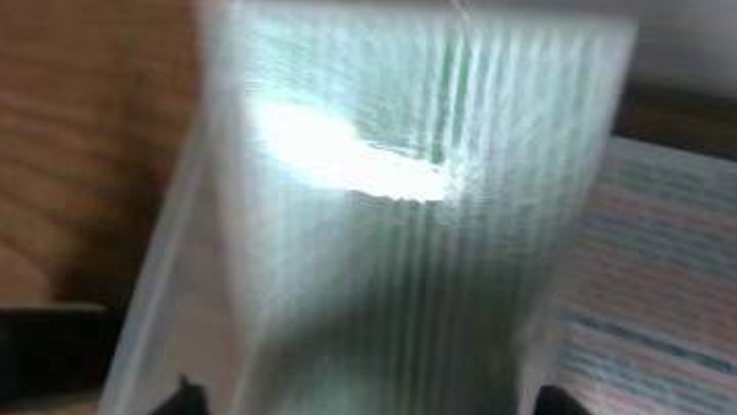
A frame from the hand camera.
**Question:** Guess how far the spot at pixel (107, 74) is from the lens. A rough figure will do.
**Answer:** The spot at pixel (107, 74) sits about 26 cm away.

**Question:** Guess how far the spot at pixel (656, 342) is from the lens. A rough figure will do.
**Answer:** The spot at pixel (656, 342) sits about 14 cm away.

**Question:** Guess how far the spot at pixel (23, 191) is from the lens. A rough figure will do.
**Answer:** The spot at pixel (23, 191) sits about 27 cm away.

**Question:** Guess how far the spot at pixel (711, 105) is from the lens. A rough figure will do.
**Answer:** The spot at pixel (711, 105) sits about 18 cm away.

